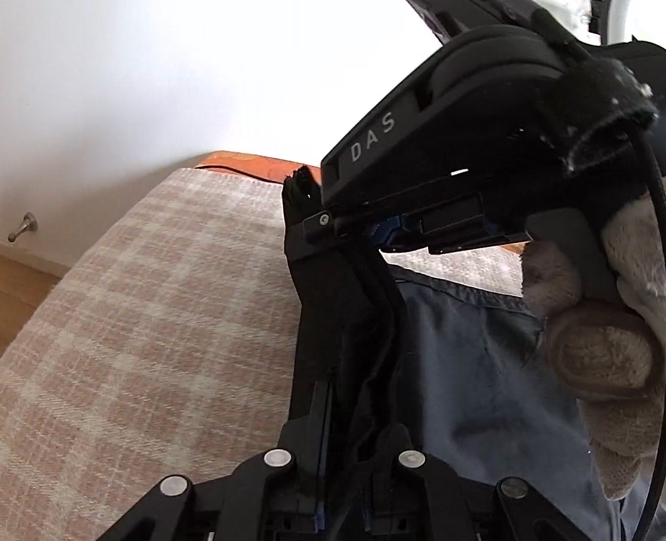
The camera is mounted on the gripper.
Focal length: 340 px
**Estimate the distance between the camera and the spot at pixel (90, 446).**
That's 0.104 meters.

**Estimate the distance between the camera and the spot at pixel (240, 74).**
That's 0.352 meters.

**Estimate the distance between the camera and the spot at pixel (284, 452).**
That's 0.079 meters.

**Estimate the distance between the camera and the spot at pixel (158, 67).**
That's 0.345 meters.

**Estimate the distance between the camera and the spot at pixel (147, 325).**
That's 0.165 meters.

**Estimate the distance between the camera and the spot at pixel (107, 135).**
That's 0.402 meters.

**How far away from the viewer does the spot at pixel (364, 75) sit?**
Somewhere near 0.342 meters.

